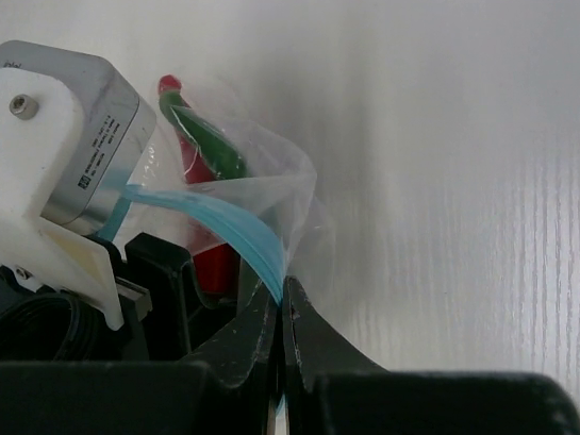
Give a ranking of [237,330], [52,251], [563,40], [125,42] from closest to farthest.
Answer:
[237,330] → [52,251] → [563,40] → [125,42]

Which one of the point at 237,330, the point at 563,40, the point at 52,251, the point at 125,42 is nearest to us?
the point at 237,330

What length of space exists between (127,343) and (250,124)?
14.8cm

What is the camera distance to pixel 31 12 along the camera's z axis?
29.7 centimetres

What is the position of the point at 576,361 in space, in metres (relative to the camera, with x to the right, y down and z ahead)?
(0.136, 0.068, 0.194)

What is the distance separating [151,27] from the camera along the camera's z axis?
0.867ft

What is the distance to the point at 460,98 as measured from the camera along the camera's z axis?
206 millimetres

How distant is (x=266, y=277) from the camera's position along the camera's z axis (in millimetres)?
126

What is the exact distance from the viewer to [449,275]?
0.693ft

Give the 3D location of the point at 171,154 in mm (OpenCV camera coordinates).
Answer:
(-71, -38, 252)

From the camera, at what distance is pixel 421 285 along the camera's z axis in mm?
216

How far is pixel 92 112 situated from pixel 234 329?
68 millimetres

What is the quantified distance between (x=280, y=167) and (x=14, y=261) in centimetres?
13.8

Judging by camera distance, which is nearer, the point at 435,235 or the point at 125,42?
the point at 435,235

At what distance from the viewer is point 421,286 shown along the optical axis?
0.708 feet

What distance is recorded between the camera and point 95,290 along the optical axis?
128 millimetres

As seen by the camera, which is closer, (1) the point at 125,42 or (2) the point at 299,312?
(2) the point at 299,312

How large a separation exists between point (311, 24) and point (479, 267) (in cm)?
15.6

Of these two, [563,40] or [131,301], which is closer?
[131,301]

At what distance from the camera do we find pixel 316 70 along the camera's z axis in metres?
0.230

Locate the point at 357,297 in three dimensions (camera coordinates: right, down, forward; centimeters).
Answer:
(3.7, 4.4, 22.7)

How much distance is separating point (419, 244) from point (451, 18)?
113 millimetres

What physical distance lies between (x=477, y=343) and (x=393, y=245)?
6.5cm
